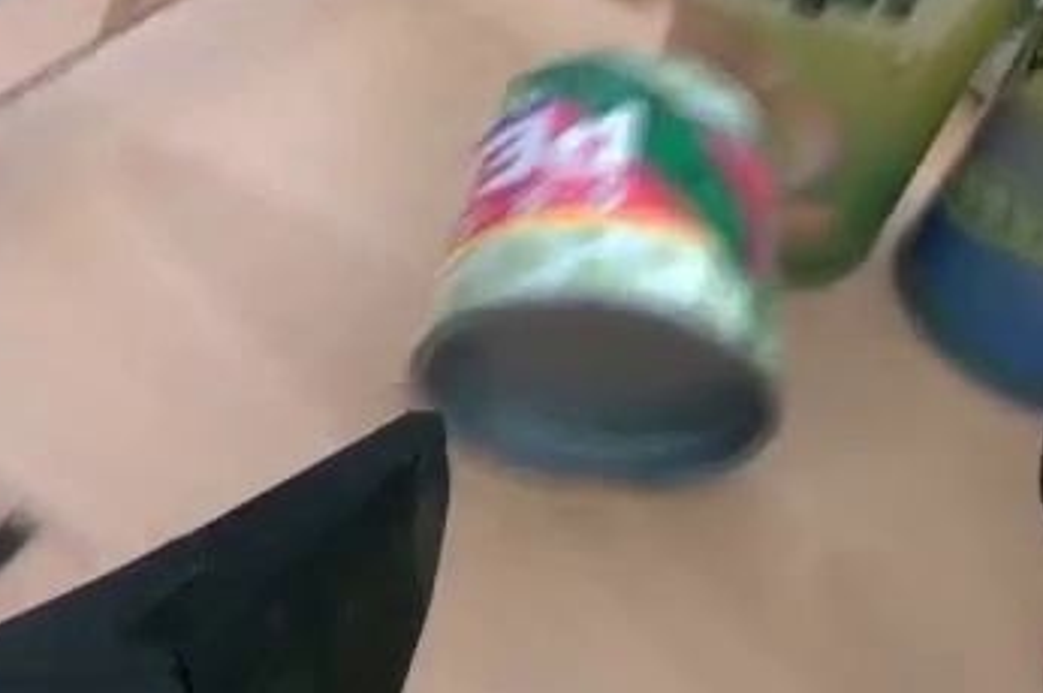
the green-dotted can at (598, 348) width, estimated: 54 mm
est. length of the green-dotted can at (598, 348): 81 mm
camera-to-green-dotted can at (598, 348) distance: 168 mm
